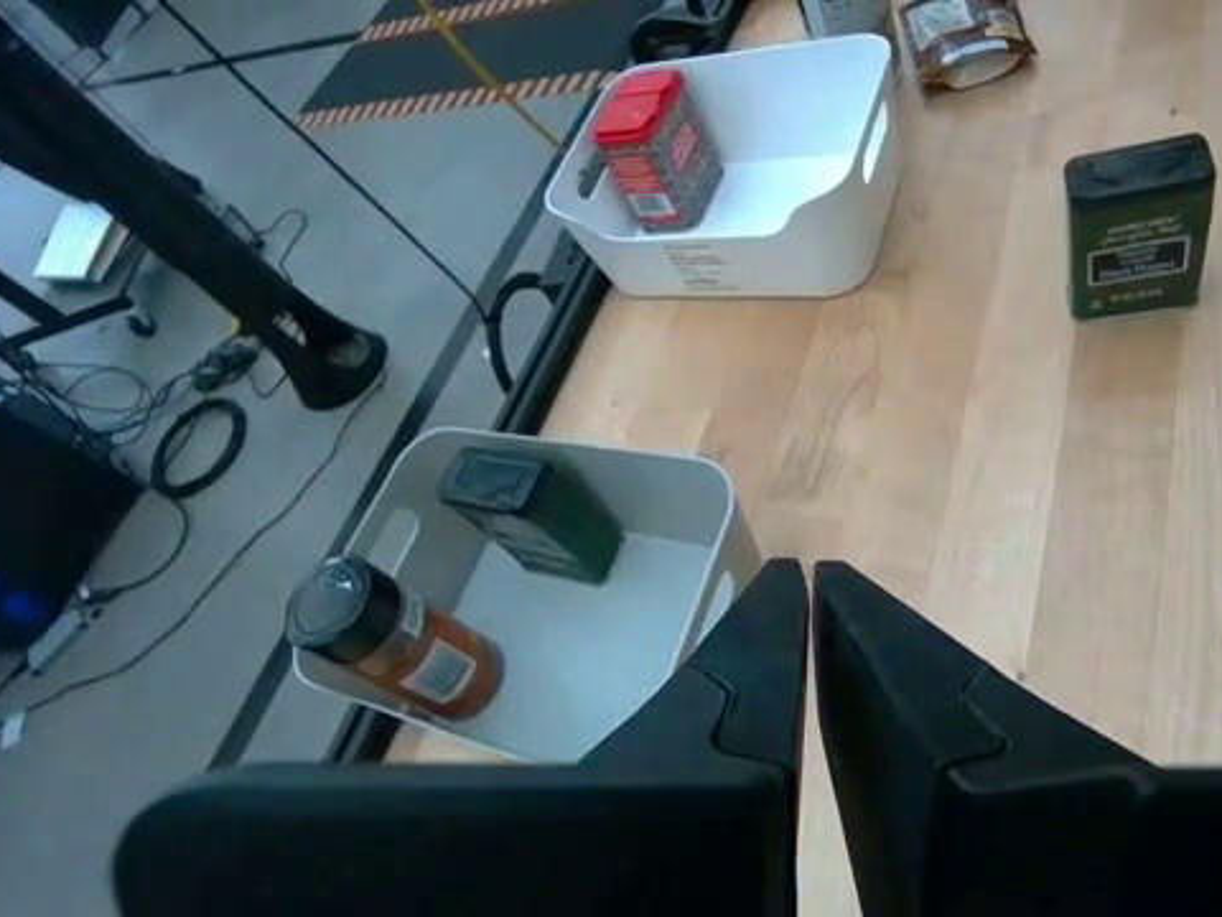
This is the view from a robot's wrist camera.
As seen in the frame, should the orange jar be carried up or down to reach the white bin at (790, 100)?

up

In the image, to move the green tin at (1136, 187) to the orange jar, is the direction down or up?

down

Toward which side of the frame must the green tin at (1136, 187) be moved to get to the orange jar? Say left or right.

left

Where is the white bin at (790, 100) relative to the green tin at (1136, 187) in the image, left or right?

left

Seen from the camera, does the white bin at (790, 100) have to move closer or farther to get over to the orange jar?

closer

